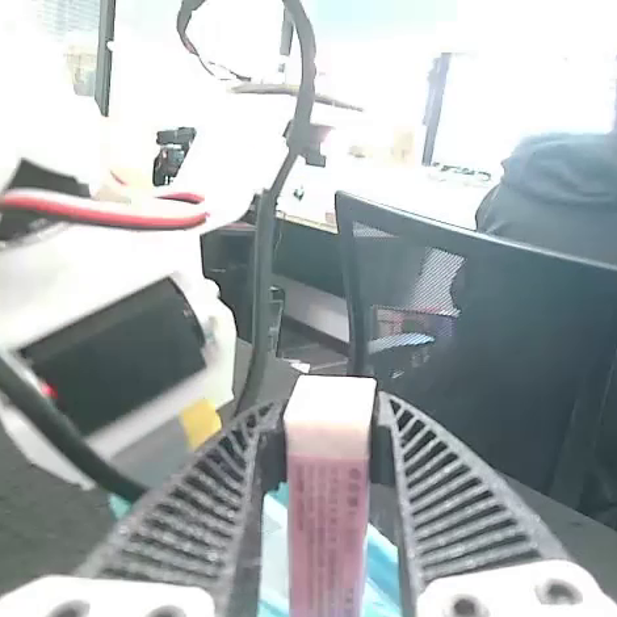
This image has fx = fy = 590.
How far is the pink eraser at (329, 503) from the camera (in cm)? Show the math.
Real size ~ 1.6 cm
Edges: (289, 501), (367, 505)
Apparent size = sqrt((367 - 289)**2 + (505 - 501)**2) = 78 px
Distance = focal length * real size / apparent size = 590 * 1.6 / 78 = 12.1 cm
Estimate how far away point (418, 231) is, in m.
0.709
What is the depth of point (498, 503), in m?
0.092
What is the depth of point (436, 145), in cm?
244.6
